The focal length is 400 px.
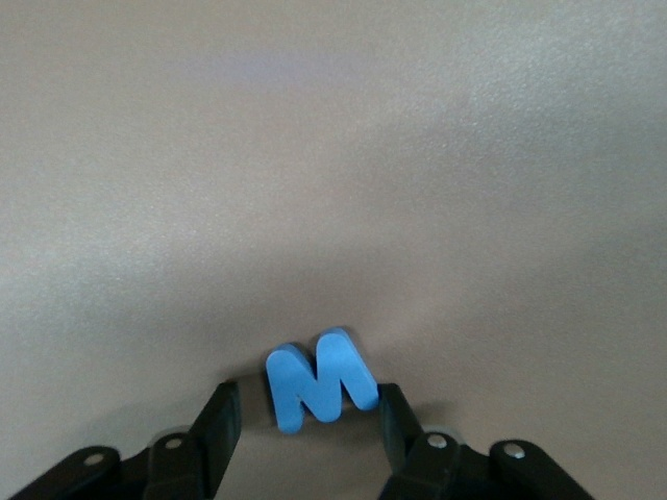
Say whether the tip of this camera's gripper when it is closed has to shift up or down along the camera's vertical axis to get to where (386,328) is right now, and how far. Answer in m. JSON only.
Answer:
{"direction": "up", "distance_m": 0.031}

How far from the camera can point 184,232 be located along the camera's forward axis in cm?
14.9

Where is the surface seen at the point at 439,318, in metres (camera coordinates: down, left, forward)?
(0.024, -0.038, 0.148)

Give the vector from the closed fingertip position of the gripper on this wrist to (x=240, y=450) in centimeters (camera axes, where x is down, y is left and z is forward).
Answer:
(1.9, 2.7, -0.4)

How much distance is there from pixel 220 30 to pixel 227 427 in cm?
13.8

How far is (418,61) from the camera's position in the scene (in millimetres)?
137

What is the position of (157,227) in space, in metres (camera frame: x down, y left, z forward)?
(-0.009, 0.066, 0.149)

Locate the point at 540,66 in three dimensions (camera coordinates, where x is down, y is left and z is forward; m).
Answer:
(-0.063, -0.069, 0.135)

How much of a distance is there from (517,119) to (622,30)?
0.140 ft

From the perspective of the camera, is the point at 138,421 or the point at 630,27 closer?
the point at 630,27

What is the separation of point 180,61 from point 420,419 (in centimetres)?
15.8

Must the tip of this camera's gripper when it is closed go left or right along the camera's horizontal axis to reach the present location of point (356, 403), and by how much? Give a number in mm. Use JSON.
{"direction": "right", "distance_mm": 18}

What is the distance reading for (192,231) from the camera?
14.9cm

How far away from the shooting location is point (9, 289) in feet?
0.510

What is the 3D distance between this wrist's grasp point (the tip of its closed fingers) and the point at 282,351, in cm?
3.4

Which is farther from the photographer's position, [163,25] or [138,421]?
[138,421]

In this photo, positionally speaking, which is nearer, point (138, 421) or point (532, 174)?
point (532, 174)

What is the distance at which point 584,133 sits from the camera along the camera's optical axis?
0.449ft

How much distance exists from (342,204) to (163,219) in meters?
0.066

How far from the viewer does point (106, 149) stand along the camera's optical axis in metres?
0.146

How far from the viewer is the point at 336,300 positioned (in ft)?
0.489

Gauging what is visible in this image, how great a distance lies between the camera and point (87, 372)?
158 mm

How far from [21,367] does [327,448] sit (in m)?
0.126

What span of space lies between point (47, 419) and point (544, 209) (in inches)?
8.22

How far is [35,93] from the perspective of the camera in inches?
5.70
